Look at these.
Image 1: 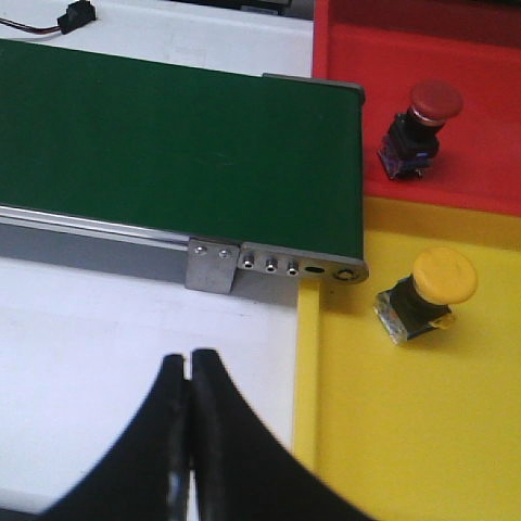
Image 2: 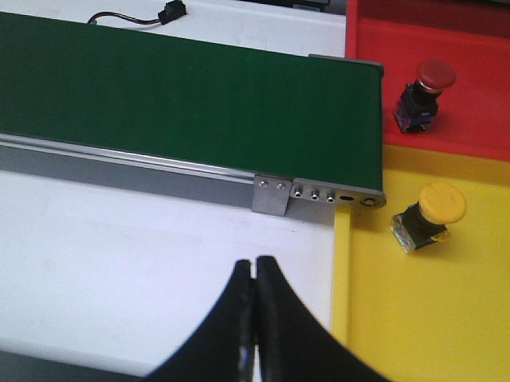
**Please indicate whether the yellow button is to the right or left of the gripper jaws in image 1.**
Right.

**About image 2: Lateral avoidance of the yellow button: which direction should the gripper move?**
Left.

